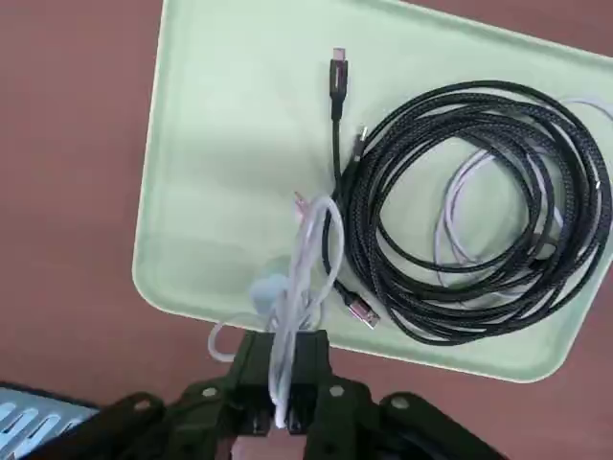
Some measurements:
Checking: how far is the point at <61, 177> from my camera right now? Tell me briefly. Maybe 0.287 meters.
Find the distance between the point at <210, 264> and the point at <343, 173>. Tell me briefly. It comes to 0.131 meters.
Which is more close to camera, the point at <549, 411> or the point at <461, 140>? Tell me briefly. The point at <461, 140> sits closer.
